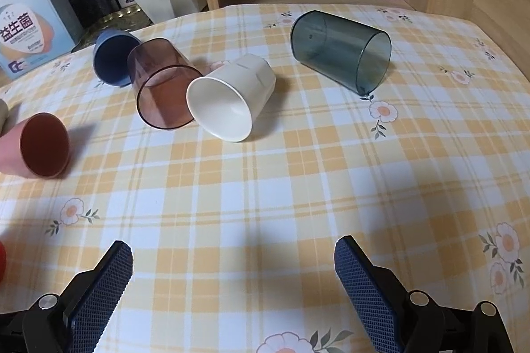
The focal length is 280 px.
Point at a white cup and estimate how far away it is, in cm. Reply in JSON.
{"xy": [226, 99], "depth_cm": 23.5}
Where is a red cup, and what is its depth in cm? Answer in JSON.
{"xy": [35, 150], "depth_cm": 24.5}
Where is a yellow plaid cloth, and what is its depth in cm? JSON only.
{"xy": [452, 176], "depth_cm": 18.3}
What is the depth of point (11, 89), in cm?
46.5
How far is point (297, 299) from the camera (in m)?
0.164
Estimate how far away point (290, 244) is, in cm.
18.6
